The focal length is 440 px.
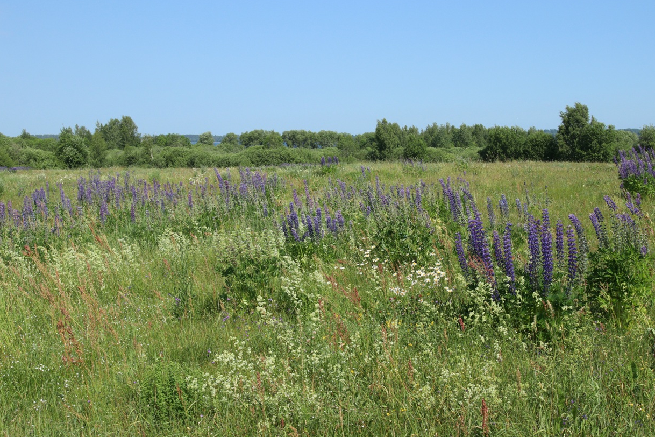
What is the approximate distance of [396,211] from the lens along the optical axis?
7.01 metres

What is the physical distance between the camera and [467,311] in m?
4.06

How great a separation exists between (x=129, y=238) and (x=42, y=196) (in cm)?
464

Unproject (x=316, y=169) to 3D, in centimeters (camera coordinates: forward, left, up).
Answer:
(1765, 44, 192)

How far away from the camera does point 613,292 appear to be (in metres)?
3.91

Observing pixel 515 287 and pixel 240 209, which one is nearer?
pixel 515 287

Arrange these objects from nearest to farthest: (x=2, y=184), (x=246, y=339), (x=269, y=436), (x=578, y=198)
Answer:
(x=269, y=436) < (x=246, y=339) < (x=578, y=198) < (x=2, y=184)

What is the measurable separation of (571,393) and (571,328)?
91cm

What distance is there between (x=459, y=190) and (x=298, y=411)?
6.32 metres

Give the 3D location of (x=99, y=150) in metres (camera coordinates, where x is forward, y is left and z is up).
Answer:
(59.72, 30.51, 9.09)

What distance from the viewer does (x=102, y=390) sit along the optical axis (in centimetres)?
327

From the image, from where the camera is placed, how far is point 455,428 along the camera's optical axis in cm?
251

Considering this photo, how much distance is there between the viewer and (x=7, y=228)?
28.7ft

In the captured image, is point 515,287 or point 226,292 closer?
point 515,287

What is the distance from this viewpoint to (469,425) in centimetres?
248

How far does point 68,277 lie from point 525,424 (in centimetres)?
563

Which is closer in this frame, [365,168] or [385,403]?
[385,403]

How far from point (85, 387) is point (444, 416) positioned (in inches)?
102

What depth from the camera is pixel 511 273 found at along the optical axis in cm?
391

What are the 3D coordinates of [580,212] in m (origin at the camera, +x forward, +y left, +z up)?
(8.42, -4.78, 0.10)

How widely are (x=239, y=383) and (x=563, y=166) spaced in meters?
20.5

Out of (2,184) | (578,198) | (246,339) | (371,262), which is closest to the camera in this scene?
(246,339)

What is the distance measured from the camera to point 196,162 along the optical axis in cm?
4869
